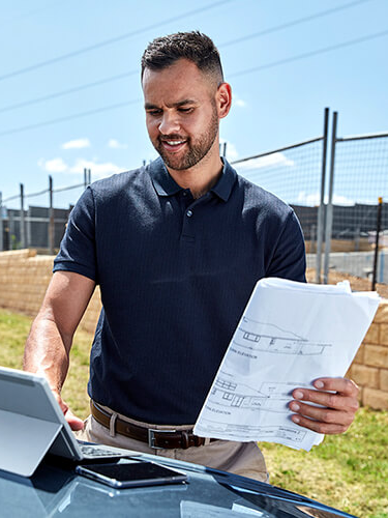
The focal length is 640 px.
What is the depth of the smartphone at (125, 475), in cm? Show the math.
Opposite edges: (76, 467), (187, 480)
Real span parallel to the image plane ≈ 24.0 cm
Apparent span = sqrt((187 - 76)^2 + (480 - 467)^2) = 112 px
Distance = focal length * real span / apparent span = 640 * 24.0 / 112 = 137.1 cm
